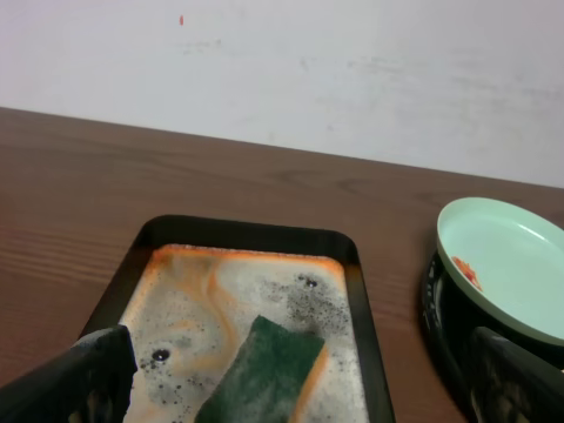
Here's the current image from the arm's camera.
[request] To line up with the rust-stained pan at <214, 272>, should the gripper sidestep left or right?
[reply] left
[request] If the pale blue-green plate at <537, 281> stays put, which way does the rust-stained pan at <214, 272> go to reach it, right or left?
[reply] right
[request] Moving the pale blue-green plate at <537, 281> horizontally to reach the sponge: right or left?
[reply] left
